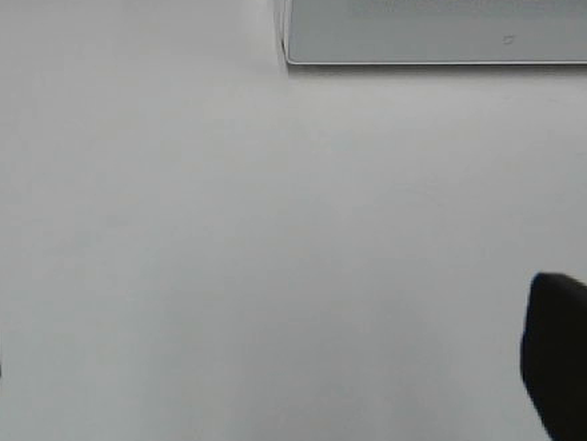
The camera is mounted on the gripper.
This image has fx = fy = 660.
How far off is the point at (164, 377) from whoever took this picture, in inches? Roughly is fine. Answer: 15 in
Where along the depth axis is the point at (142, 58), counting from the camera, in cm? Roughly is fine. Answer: 54 cm
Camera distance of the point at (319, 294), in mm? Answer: 421 mm
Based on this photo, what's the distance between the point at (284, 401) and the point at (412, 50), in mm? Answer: 292 mm
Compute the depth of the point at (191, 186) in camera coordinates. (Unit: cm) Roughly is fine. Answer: 47 cm
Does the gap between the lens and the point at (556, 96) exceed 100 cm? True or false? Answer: false
